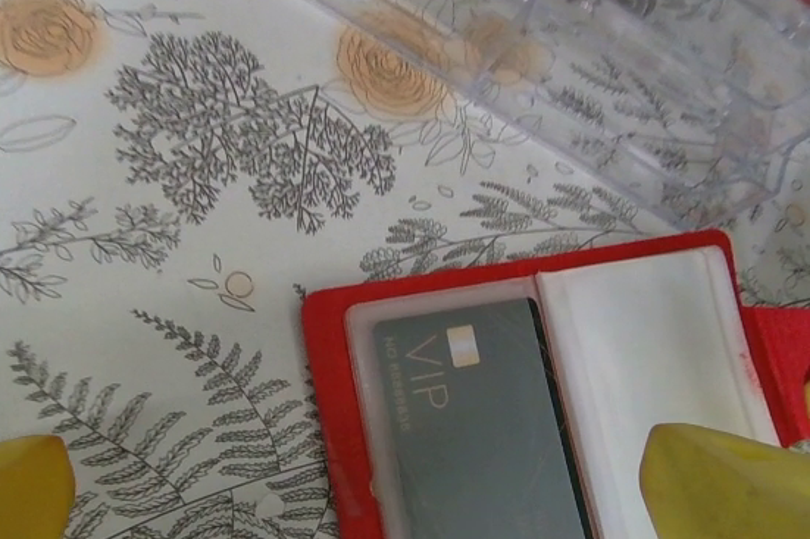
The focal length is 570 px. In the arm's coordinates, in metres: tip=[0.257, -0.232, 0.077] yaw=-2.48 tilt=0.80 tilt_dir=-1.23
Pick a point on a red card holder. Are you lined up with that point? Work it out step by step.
Red card holder: pixel (778, 332)
Spot straight below the gripper: (282, 446)
Gap right in the picture ≈ 0.170 m
Gap up in the picture ≈ 0.033 m
Picture right, in the arm's axes = (cos(yaw), sin(yaw)) = (cos(-2.48), sin(-2.48)) = (-0.789, -0.614)
Picture up, in the arm's axes = (-sin(yaw), cos(yaw)) = (0.614, -0.789)
Move = gap right × picture right + gap up × picture up = 0.170 × (-0.789, -0.614) + 0.033 × (0.614, -0.789) = (-0.114, -0.130) m
Goal = tip + move = (0.257, -0.232) + (-0.114, -0.130) = (0.143, -0.362) m
Length of the move = √((-0.114)² + (-0.130)²) = 0.173 m
Lined up (within 0.02 m)? 0.173 ≥ 0.02, so no
